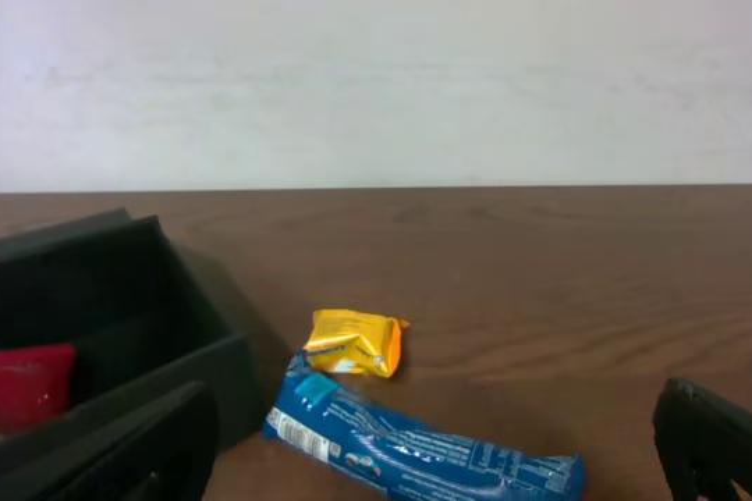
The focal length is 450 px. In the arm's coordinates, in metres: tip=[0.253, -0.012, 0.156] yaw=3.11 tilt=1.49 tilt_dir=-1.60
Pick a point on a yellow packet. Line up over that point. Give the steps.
Yellow packet: at (351, 347)
Where the gripper would land: below the picture
Error right in the picture ≈ -0.059 m
Error up in the picture ≈ 0.170 m
Picture right, in the arm's axes = (cos(yaw), sin(yaw)) = (cos(3.11), sin(3.11)) = (-1.000, 0.032)
Picture up, in the arm's axes = (-sin(yaw), cos(yaw)) = (-0.032, -1.000)
Move = error right * picture right + error up * picture up = -0.059 * (-1.000, 0.032) + 0.170 * (-0.032, -1.000) = (0.054, -0.172) m
New position = tip + move = (0.253, -0.012) + (0.054, -0.172) = (0.307, -0.184) m
Length of the move = sqrt(0.054^2 + (-0.172)^2) = 0.180 m
Lined up before moving (within 0.02 m)? 0.180 >= 0.02, so no
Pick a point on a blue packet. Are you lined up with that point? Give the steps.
Blue packet: at (417, 464)
Where the gripper would land: below the picture
Error right in the picture ≈ -0.010 m
Error up in the picture ≈ 0.077 m
Picture right, in the arm's axes = (cos(yaw), sin(yaw)) = (cos(3.11), sin(3.11)) = (-1.000, 0.032)
Picture up, in the arm's axes = (-sin(yaw), cos(yaw)) = (-0.032, -1.000)
Move = error right * picture right + error up * picture up = -0.010 * (-1.000, 0.032) + 0.077 * (-0.032, -1.000) = (0.008, -0.077) m
New position = tip + move = (0.253, -0.012) + (0.008, -0.077) = (0.261, -0.089) m
Length of the move = sqrt(0.008^2 + (-0.077)^2) = 0.077 m
Lined up (within 0.02 m)? 0.077 >= 0.02, so no
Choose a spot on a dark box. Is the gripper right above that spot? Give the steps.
Dark box: at (95, 290)
Where the gripper would land: below the picture
Error right in the picture ≈ -0.264 m
Error up in the picture ≈ 0.217 m
Picture right, in the arm's axes = (cos(yaw), sin(yaw)) = (cos(3.11), sin(3.11)) = (-1.000, 0.032)
Picture up, in the arm's axes = (-sin(yaw), cos(yaw)) = (-0.032, -1.000)
Move = error right * picture right + error up * picture up = -0.264 * (-1.000, 0.032) + 0.217 * (-0.032, -1.000) = (0.257, -0.225) m
New position = tip + move = (0.253, -0.012) + (0.257, -0.225) = (0.510, -0.237) m
Length of the move = sqrt(0.257^2 + (-0.225)^2) = 0.342 m
Lined up (within 0.02 m)? 0.342 >= 0.02, so no
